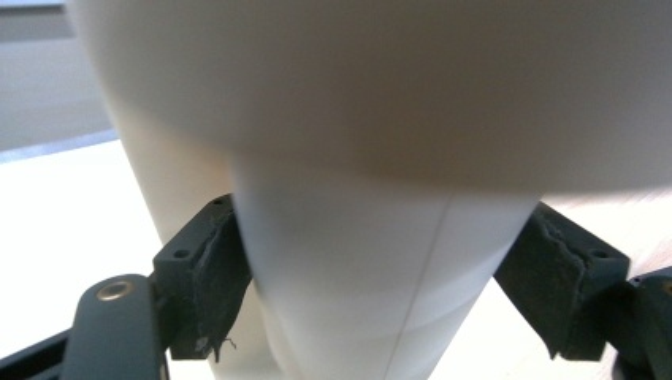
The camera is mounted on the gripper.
Q: Of the two, the point at (73, 160) and the point at (61, 258), which is closest to the camera?
A: The point at (61, 258), by the look of it.
Q: Estimate the camera's range to the point at (16, 260). Measure in cm.
A: 25.1 cm, roughly.
Q: what is distance of the point at (21, 274) to the camera
Measure in cm.
A: 24.0 cm, roughly.
Q: how far is it the point at (73, 160) to the point at (61, 258)
Measure in cm.
A: 16.0 cm
Q: How long would a straight line from the point at (21, 274) to the point at (16, 260) be (cm)?
A: They're about 1.9 cm apart.
